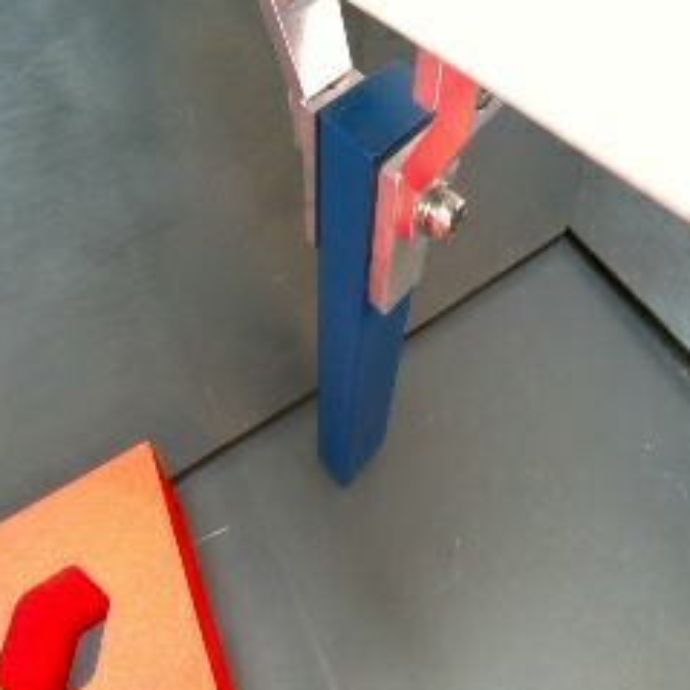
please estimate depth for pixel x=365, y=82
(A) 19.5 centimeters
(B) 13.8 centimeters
(B)
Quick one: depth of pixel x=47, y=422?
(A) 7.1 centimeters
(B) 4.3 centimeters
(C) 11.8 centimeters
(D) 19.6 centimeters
(D)
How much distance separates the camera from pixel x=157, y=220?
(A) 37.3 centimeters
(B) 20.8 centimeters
(B)
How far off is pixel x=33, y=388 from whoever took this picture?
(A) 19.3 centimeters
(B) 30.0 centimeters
(A)
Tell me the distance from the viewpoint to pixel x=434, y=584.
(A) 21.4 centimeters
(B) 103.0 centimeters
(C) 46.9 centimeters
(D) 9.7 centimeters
(A)
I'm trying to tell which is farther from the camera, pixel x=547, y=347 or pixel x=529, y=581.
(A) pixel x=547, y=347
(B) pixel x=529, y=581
(A)
